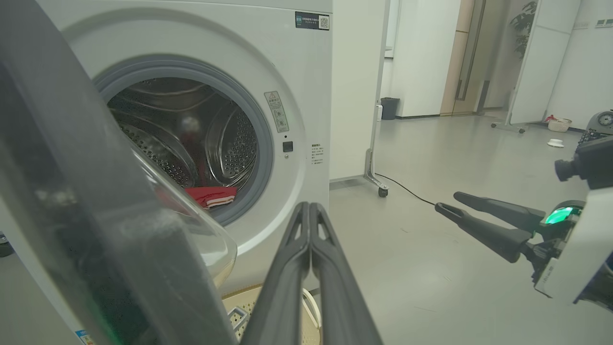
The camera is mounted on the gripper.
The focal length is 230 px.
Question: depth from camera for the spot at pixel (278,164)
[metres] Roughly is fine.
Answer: It's roughly 0.48 metres from the lens.

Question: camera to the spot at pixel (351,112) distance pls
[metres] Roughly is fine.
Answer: Roughly 1.14 metres.

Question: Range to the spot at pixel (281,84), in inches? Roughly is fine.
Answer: The spot at pixel (281,84) sits about 16 inches away.

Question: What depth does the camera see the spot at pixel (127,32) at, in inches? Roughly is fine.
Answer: About 12 inches.

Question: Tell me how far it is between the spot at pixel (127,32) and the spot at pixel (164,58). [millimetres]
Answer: Roughly 53 millimetres in a straight line.

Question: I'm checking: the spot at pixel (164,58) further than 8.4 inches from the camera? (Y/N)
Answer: Y

